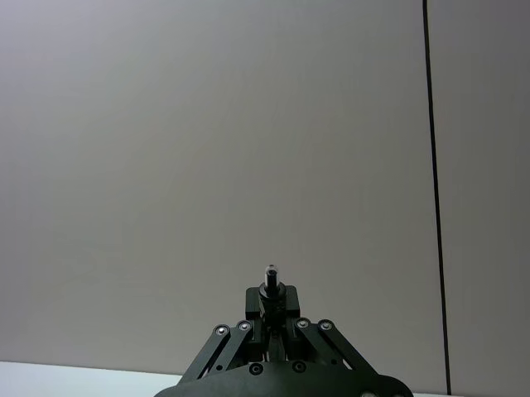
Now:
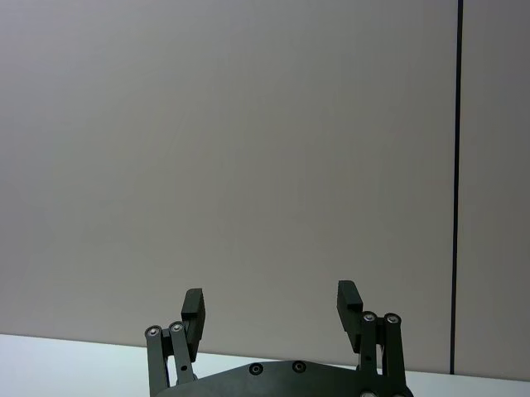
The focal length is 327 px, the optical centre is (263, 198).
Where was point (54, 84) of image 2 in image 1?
[80, 140]
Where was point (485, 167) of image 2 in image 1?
[462, 206]
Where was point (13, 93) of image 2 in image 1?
[45, 148]
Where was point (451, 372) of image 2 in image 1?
[448, 393]
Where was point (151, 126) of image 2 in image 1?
[165, 175]
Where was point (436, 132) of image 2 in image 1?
[416, 176]
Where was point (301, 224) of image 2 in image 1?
[302, 259]
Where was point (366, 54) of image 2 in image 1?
[350, 111]
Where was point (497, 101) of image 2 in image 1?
[466, 149]
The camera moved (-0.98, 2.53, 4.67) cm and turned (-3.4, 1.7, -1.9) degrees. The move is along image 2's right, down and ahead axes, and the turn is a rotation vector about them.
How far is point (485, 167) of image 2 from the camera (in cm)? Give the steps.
Match in image 1: (462, 206)
Lens distortion: small
With the camera's turn undone = (462, 206) rotated by (3.4, -1.7, 1.9) degrees = (449, 193)
Parallax in x = 449 − 485 = -36 px
Pixels from centre = 449 − 263 = 186 px
Depth = (focal length × move right − pixels from centre × move ahead) ÷ parallax = (327 × (-0.98) − 186 × 4.67) ÷ (-36) = (-320.46 − 868.62) ÷ (-36) = -1189.08 ÷ (-36) = 33.0 cm
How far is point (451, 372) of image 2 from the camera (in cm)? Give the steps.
Match in image 1: (448, 393)
Lens distortion: small
With the camera's turn undone = (448, 393) rotated by (3.4, -1.7, 1.9) degrees = (424, 370)
Parallax in x = 424 − 451 = -27 px
Pixels from centre = 424 − 263 = 161 px
Depth = (focal length × move right − pixels from centre × move ahead) ÷ parallax = (327 × (-0.98) − 161 × 4.67) ÷ (-27) = (-320.46 − 751.87) ÷ (-27) = -1072.33 ÷ (-27) = 39.7 cm
